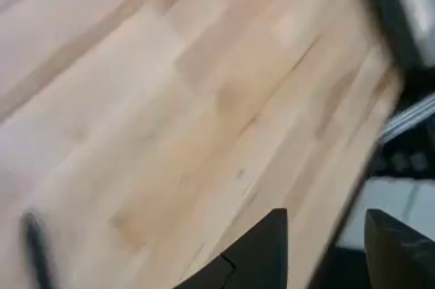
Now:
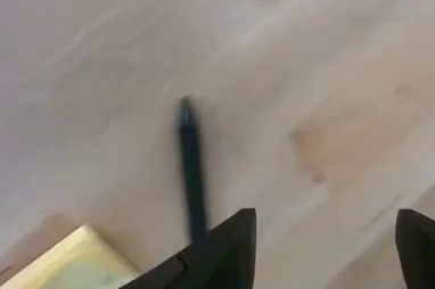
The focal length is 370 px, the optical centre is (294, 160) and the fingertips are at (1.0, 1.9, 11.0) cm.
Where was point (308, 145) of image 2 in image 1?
[124, 225]
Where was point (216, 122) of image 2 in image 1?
[55, 223]
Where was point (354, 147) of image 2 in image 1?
[159, 220]
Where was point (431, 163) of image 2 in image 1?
[218, 218]
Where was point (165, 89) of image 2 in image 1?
[11, 209]
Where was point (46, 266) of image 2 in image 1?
out of view
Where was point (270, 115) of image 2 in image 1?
[93, 211]
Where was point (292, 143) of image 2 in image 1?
[111, 227]
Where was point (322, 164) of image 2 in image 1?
[138, 236]
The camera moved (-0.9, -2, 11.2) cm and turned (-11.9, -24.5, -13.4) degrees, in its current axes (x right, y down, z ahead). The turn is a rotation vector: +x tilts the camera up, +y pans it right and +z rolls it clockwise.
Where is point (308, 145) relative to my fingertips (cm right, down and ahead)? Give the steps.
Match in image 1: (124, 225)
Lens distortion: small
Without the rotation = (124, 225) rotated by (11.9, 24.5, 13.4) degrees = (292, 125)
Disparity in y = 125 − 145 = -20 px
Pixels from centre = 125 − 160 = -35 px
Depth = (focal length × move down − pixels from centre × move ahead) ÷ disparity = (370 × (-2) − (-35) × 11.2) ÷ (-20) = (-740 − (-392)) ÷ (-20) = -348 ÷ (-20) = 17.4 cm
Right of the camera = (x − centre x) × depth ÷ focal length = (308 − 294) × 17.4 ÷ 370 = 0.7 cm
Down from the camera = (y − centre y) × depth ÷ focal length = (145 − 160) × 17.4 ÷ 370 = -0.7 cm
From the fingertips = (right, down, depth) − fingertips = (0.7, -0.7, 17.4) − (1.0, 1.9, 11.0) = (-0.3, -2.6, 6.4) cm
Between the fingers? no
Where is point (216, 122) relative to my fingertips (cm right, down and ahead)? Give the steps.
Match in image 1: (55, 223)
Lens distortion: small, but the point shifts too little to triangulate reliably
Depth ≈ 15.8 cm
Right of the camera = (x − centre x) × depth ÷ focal length = (216 − 294) × 15.8 ÷ 370 = -3.3 cm
Down from the camera = (y − centre y) × depth ÷ focal length = (122 − 160) × 15.8 ÷ 370 = -1.6 cm
From the fingertips = (right, down, depth) − fingertips = (-3.3, -1.6, 15.8) − (1.0, 1.9, 11.0) = (-4.3, -3.5, 4.8) cm
Between the fingers? no
